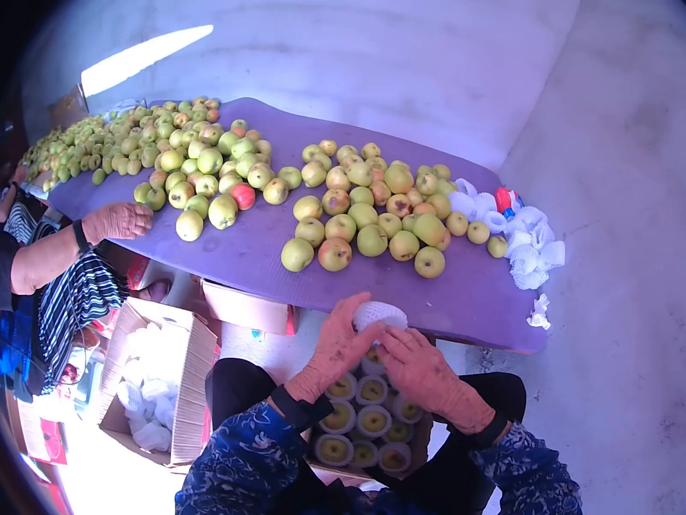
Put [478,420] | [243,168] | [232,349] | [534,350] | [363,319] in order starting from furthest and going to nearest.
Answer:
[232,349] > [243,168] > [534,350] > [363,319] > [478,420]

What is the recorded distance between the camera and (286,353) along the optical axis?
0.841 meters

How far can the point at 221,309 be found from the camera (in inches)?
27.19

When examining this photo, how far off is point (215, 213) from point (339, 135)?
2.034 ft

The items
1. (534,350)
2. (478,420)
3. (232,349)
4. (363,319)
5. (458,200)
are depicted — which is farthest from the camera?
(232,349)

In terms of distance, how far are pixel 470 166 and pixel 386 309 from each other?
2.762ft

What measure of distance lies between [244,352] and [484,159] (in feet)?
3.843

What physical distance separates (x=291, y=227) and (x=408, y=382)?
41.1 centimetres

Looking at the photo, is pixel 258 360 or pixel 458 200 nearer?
pixel 458 200

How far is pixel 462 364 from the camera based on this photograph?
0.871 metres

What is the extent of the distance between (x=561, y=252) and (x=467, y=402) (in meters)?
0.479

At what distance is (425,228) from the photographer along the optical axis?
1.694ft

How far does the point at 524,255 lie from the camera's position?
567 mm

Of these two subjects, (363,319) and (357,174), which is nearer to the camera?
(363,319)

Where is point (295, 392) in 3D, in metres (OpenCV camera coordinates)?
(-0.062, 0.164, 0.290)

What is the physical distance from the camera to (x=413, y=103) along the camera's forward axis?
2.893 feet

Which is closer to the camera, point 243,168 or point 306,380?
point 306,380

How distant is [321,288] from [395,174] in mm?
333

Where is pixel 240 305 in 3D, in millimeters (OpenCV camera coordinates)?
(-274, 123, 655)

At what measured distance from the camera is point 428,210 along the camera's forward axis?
0.618 meters

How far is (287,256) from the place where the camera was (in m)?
0.483

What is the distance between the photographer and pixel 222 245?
1.740 ft

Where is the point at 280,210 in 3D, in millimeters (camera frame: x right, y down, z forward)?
(-149, -111, 612)
